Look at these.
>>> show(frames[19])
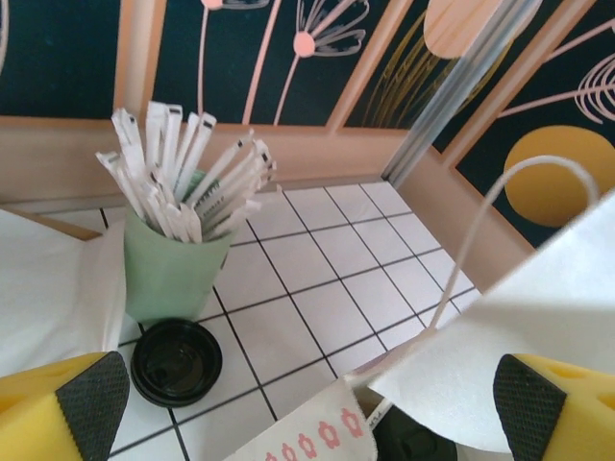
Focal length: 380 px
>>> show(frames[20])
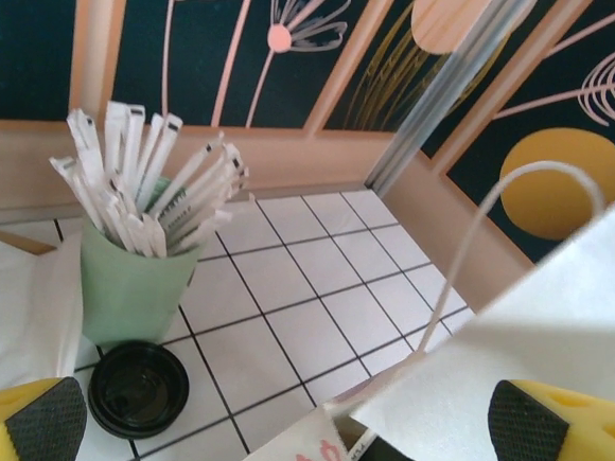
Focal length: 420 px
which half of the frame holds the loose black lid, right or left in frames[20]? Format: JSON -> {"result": "left"}
